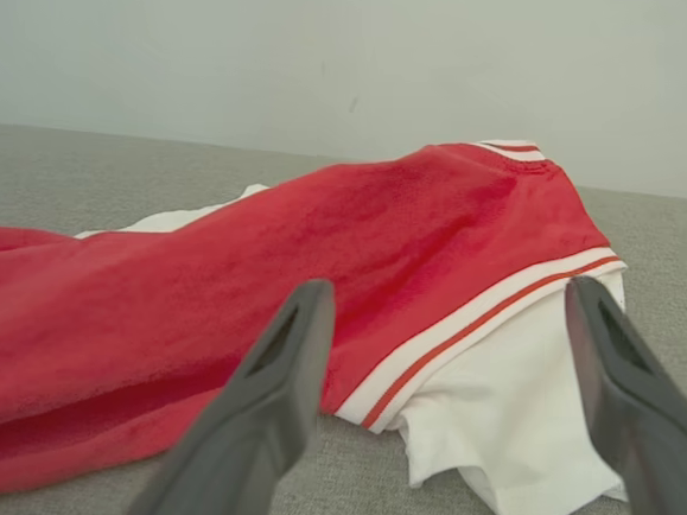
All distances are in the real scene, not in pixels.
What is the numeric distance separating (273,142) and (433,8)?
0.236 metres

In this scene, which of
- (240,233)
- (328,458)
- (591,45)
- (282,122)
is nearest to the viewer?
(328,458)

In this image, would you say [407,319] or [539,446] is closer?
[539,446]

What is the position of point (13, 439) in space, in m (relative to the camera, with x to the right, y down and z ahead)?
(-0.111, 0.062, 0.218)

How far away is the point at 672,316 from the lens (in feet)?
0.920

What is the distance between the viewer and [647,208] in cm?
40.9

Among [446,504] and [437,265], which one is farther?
[437,265]

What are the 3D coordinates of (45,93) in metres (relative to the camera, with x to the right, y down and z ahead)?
(-0.336, -0.189, 0.749)

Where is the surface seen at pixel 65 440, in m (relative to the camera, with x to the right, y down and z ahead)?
(-0.095, 0.064, 0.221)

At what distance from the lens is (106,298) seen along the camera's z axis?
22.8 cm

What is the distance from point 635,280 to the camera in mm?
309

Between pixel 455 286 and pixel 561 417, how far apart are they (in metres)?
0.073

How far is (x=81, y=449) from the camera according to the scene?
0.717 feet

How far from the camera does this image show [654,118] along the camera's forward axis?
1.866ft

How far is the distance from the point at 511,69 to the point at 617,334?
562 millimetres

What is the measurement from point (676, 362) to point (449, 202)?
0.444 feet

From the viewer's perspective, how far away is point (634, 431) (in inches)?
2.84

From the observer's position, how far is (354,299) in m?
0.246

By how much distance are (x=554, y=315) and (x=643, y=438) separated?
6.97 inches

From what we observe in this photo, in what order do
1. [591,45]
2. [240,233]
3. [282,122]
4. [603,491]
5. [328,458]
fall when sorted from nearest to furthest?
[603,491]
[328,458]
[240,233]
[591,45]
[282,122]

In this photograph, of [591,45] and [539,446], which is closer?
[539,446]

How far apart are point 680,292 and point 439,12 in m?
0.405

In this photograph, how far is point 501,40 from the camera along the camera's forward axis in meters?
0.581
